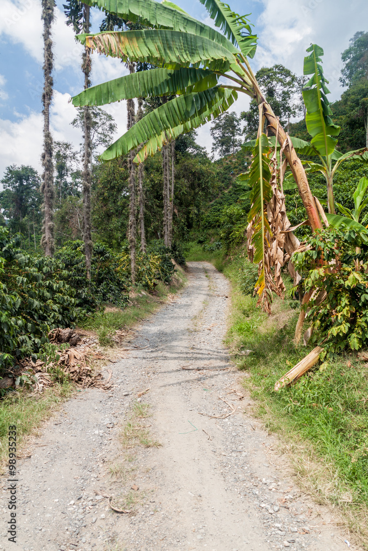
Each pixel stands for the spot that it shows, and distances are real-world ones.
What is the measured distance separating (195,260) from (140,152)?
24.6m

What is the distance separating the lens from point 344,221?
5492 mm

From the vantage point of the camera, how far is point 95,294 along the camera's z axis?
959 centimetres

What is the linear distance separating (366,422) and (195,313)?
25.8 ft

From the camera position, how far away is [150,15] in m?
4.98

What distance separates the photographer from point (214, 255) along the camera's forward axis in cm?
2964

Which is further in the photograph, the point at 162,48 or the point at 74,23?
the point at 74,23

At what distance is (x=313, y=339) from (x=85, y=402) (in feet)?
12.8

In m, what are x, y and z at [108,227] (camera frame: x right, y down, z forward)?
(-5.08, -3.21, 20.95)

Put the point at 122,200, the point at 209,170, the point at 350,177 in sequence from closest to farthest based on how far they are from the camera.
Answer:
the point at 350,177, the point at 122,200, the point at 209,170

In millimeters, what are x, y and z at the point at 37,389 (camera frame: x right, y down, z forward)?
(-2366, 1845, 5027)

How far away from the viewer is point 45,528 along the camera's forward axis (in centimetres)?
278

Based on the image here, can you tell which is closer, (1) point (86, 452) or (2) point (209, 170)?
(1) point (86, 452)

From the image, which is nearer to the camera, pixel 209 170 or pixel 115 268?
pixel 115 268

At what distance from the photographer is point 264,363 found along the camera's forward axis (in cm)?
593

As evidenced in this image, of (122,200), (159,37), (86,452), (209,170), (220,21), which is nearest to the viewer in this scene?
(86,452)

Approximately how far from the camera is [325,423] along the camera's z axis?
12.5 ft

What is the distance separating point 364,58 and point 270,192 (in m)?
67.8

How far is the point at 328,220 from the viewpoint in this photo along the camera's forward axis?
18.4 feet

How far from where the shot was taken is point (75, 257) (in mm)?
9383

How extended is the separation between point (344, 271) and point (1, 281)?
5822mm

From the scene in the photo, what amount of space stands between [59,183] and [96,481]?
4594 cm

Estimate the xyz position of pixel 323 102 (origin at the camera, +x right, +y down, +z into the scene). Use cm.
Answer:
(243, -302, 543)
